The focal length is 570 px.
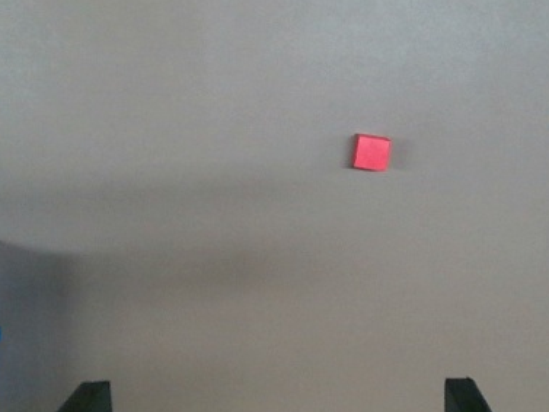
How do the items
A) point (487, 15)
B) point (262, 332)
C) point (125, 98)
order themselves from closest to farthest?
1. point (487, 15)
2. point (125, 98)
3. point (262, 332)

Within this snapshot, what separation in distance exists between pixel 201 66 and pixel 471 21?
30.2 centimetres

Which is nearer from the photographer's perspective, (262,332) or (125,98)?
(125,98)

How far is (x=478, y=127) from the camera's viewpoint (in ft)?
2.032

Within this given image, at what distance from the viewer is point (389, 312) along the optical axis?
0.674 metres

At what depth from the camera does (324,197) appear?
651 mm

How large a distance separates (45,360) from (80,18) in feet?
1.360

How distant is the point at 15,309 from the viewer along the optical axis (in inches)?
28.04

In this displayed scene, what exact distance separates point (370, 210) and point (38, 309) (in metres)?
0.419

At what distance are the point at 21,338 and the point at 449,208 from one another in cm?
54.2

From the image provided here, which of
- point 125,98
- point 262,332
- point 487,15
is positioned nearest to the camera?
point 487,15

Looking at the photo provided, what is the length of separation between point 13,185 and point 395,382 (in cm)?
51.3

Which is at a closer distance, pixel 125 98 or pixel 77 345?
pixel 125 98

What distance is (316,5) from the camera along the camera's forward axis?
1.990 feet

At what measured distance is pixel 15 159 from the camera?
67.3 centimetres

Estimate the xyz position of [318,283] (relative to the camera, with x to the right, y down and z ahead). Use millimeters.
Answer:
(53, 91, 674)

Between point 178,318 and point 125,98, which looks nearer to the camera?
point 125,98

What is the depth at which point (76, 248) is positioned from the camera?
2.261ft

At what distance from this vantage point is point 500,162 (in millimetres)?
625

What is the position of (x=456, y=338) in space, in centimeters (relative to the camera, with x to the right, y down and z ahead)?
(22.1, 16.0, 67.4)

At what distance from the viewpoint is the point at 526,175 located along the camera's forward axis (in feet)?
2.053

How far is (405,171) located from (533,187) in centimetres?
15.0

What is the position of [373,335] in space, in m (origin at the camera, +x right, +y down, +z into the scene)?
(0.121, 0.157, 0.682)
